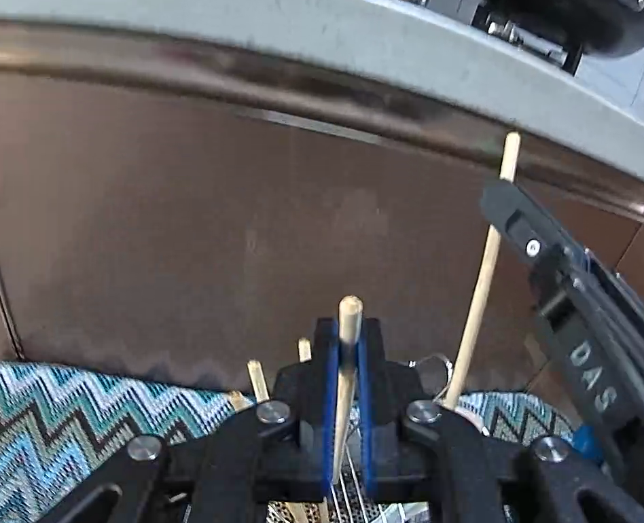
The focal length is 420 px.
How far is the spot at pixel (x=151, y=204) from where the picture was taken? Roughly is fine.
249 mm
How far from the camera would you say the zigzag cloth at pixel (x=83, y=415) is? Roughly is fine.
297 mm
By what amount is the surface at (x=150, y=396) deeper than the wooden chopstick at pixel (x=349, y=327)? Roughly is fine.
215 mm
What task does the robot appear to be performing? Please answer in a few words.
Picking up or placing wooden sticks
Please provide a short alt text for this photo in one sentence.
A black robotic gripper with blue-lined jaws is positioned around a wooden stick, with a zigzag-patterned fabric below and a brown glossy surface beyond.
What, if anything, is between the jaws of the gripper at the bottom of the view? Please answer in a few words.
A light wooden stick
